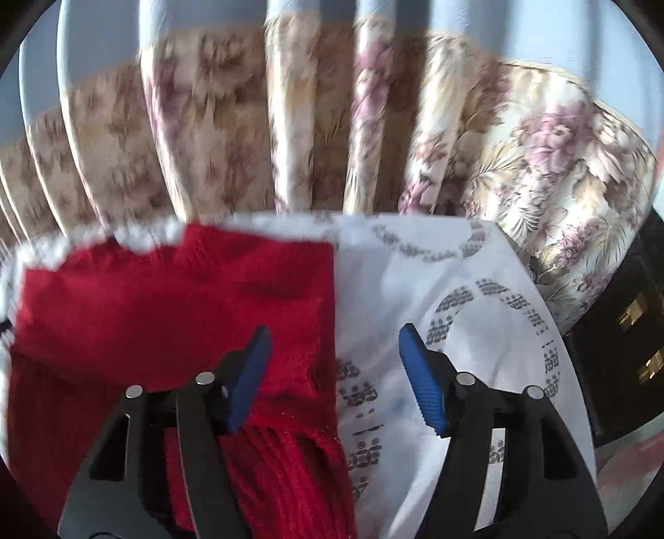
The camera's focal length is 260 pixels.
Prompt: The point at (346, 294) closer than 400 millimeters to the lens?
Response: yes

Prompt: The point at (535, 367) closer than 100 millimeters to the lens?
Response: no

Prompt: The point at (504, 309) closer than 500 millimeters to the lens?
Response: yes

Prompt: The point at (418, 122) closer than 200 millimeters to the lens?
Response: no

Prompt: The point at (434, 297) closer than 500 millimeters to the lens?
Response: yes

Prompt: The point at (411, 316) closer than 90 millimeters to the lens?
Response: no

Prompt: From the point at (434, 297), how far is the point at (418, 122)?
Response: approx. 272 millimeters

